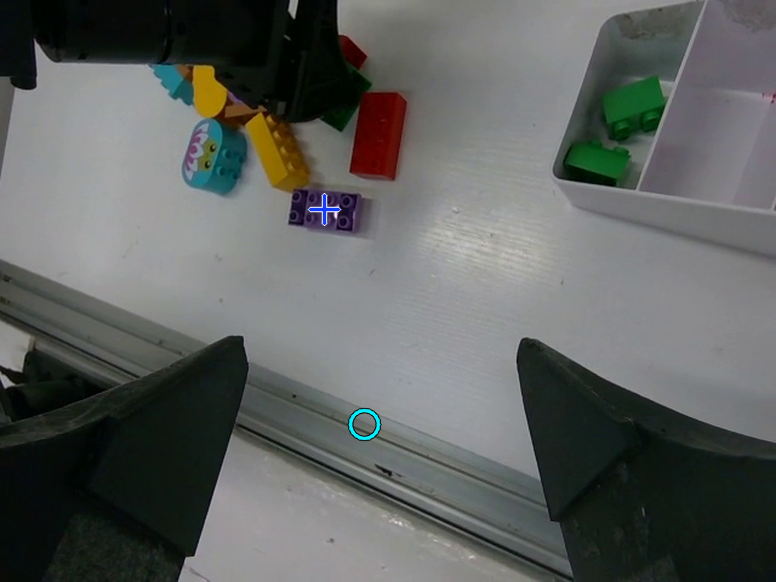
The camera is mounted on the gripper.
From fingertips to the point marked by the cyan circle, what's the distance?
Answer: 0.258 m
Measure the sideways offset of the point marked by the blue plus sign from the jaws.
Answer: Left 0.055 m
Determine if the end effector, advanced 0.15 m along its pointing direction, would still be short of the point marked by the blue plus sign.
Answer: Yes
